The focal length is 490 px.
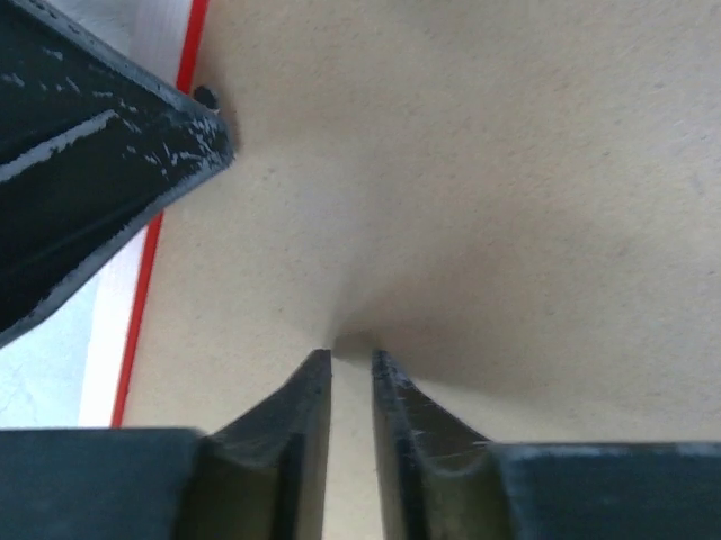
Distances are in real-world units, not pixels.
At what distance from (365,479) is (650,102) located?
0.476 ft

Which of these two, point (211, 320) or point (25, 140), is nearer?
point (25, 140)

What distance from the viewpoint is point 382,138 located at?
12.4 centimetres

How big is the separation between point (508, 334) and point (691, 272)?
46 mm

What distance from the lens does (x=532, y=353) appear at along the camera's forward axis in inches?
5.32

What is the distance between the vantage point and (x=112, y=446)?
33 millimetres

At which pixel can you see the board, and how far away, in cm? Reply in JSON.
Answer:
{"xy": [546, 169], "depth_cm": 11.5}

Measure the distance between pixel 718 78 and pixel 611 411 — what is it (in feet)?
0.284

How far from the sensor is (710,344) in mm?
120

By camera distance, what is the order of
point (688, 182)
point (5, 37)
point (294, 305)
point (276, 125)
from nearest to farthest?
1. point (5, 37)
2. point (688, 182)
3. point (276, 125)
4. point (294, 305)

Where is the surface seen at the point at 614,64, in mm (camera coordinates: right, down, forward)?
(53, -43, 103)

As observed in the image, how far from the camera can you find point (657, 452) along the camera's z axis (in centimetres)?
3.3

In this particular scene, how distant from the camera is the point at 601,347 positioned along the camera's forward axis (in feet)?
0.422

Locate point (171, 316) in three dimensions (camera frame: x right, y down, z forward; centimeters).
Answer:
(-6.6, 1.6, 17.1)

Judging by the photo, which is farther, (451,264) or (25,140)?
(451,264)

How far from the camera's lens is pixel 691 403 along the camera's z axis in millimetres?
127

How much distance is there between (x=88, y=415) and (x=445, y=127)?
0.635 feet

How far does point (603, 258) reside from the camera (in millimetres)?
119
